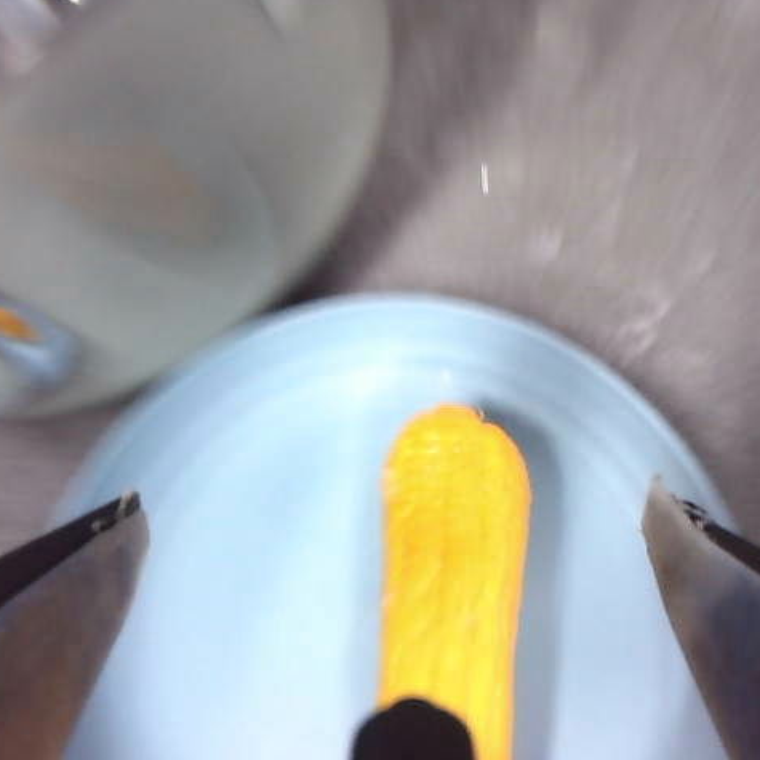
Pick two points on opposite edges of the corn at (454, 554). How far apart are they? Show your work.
True size ≈ 7.9 cm
Opposite edges: (451, 712), (458, 405)
Size in pixels = sqrt((458 - 451)^2 + (712 - 405)^2) = 307 px
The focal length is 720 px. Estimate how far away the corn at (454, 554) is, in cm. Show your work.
Distance from the camera = focal length * true size / size in pixels = 720 * 7.9 / 307 = 18.5 cm
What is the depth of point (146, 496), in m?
0.237
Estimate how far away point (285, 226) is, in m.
0.218
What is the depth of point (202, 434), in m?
0.241
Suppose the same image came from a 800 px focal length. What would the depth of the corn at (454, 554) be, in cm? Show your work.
Distance from the camera = focal length * true size / size in pixels = 800 * 7.9 / 307 = 20.6 cm
